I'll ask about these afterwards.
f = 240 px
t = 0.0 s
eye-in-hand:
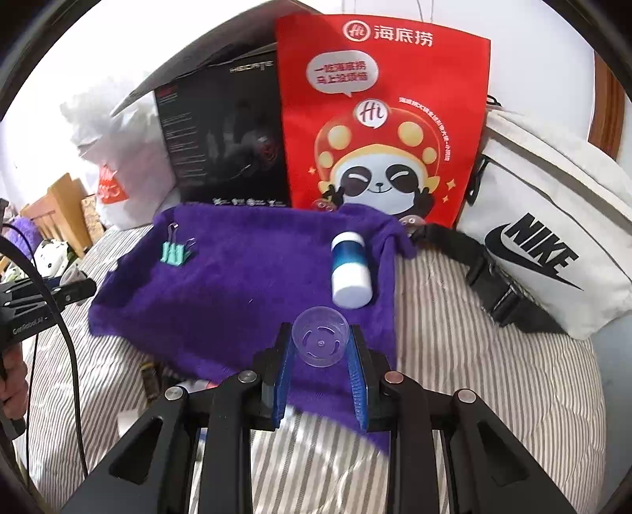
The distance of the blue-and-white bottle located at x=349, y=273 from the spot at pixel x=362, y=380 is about 14.4 centimetres.
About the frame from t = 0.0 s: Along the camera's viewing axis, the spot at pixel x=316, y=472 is 13.2 centimetres out.
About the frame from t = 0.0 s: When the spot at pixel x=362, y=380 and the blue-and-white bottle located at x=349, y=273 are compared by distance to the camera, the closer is the spot at pixel x=362, y=380.
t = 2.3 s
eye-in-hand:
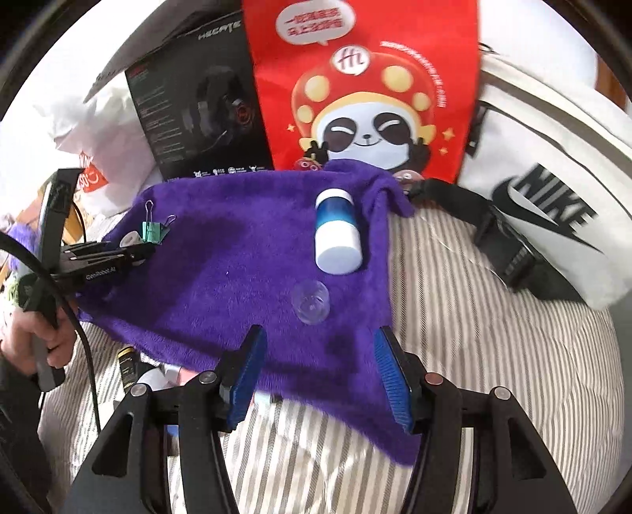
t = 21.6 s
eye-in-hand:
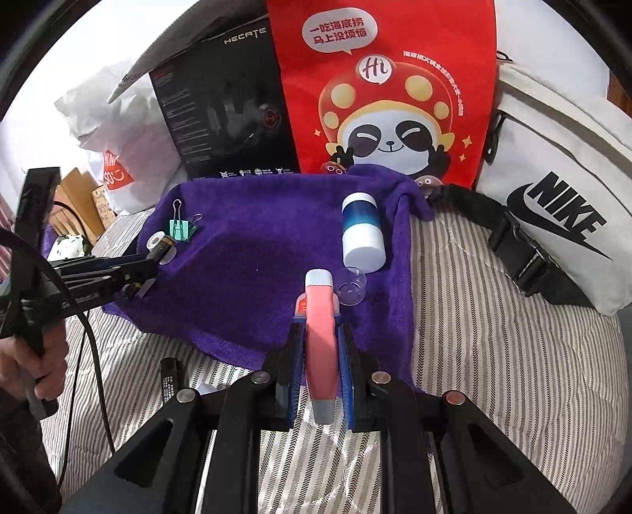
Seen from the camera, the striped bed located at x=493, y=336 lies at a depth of 16.1 centimetres.
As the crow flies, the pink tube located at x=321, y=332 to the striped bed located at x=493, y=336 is 15.5 centimetres.
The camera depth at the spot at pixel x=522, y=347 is 14.7 centimetres.
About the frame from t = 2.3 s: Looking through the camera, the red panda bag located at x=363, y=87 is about 18.5 centimetres away.
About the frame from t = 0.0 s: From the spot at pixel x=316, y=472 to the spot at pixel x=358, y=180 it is 29.3 centimetres.
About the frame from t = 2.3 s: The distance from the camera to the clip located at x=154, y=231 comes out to 24.5 centimetres.
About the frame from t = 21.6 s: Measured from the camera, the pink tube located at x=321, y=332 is 11.5 centimetres away.
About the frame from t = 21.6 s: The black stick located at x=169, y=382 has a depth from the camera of 16.0 centimetres.
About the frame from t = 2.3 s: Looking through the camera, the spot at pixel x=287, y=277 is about 20.3 centimetres away.
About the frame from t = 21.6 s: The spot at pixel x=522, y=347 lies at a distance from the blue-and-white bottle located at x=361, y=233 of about 17.7 centimetres.
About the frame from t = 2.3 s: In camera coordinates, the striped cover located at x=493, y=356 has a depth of 14.5 centimetres.
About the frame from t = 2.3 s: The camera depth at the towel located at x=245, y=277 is 20.7 centimetres.
